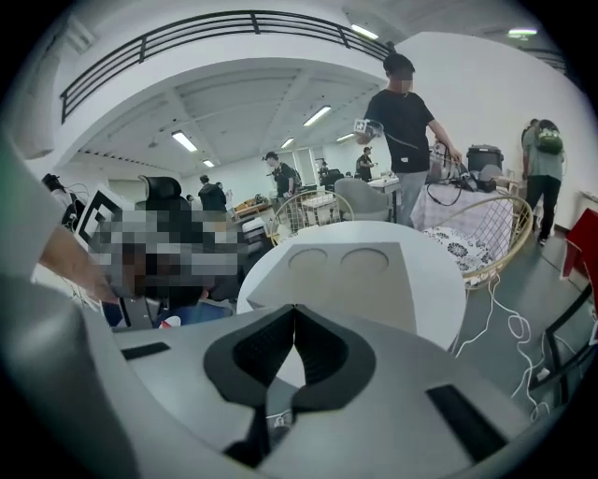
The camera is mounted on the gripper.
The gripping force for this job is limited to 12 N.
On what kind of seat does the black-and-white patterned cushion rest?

On a round, wire-framed chair.

Measure the straight-line distance from the spot at (404, 313) to the spot at (379, 256). In cm, please.

11.6 cm

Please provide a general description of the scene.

The photograph shows a large indoor room with white walls, ceiling lights and a curved upper railing, viewed through a wide-angle lens. A dark gripper occupies the foreground, with a round white table and wire-framed chairs beyond it. Several people stand farther back among tables and equipment.

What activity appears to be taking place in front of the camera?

A gripper appears to be held over a round table bearing a pale object with two circular recesses, although the exact task is unclear.

How far back from the lens is the spot at (198, 140) (cm)?

275.9 cm

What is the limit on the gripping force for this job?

The gripping force is limited to 12 N.

Any idea how far the spot at (198, 140) is from the box at (360, 276) (cm)?

445.8 cm

